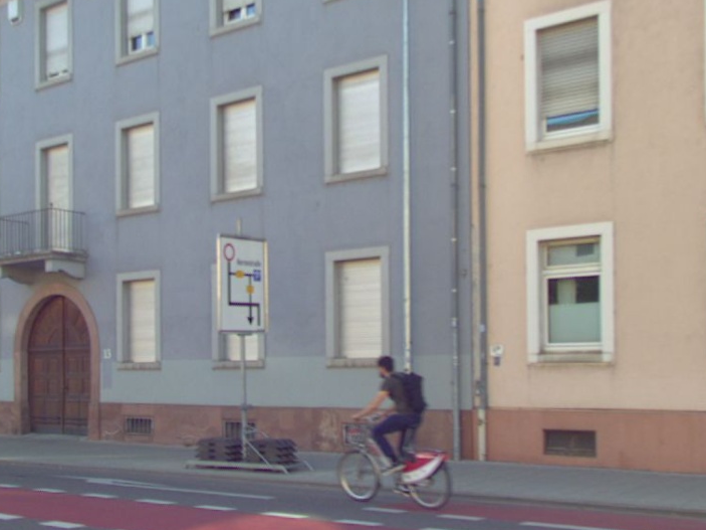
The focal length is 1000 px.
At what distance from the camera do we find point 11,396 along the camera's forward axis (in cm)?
2420

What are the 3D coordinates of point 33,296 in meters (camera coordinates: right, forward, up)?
(-7.90, 24.02, -0.72)

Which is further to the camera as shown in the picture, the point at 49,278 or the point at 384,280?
the point at 49,278

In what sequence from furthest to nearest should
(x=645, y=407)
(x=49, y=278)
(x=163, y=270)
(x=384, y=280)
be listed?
(x=49, y=278)
(x=163, y=270)
(x=384, y=280)
(x=645, y=407)

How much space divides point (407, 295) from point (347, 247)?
1.51m

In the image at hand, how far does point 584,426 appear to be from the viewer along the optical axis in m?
16.3

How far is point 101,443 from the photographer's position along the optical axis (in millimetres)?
22027

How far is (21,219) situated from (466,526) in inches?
686

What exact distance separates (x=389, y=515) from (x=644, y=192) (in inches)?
291

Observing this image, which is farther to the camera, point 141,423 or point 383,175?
point 141,423

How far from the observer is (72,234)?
23268 mm

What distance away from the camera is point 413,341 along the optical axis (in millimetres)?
17823

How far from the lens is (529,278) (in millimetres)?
17011

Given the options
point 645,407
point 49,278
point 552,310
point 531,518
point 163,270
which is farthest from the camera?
point 49,278

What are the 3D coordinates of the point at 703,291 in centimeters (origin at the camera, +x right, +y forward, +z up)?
(504, 1552, -42)

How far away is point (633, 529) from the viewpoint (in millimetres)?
10154

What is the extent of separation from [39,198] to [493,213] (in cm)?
1203

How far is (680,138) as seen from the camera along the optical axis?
627 inches

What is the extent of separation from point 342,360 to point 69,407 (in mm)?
8185

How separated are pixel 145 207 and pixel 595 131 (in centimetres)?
989

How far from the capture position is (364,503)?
1249 cm

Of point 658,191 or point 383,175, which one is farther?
point 383,175

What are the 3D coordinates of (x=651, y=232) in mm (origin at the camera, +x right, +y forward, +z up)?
(4425, 16020, 432)
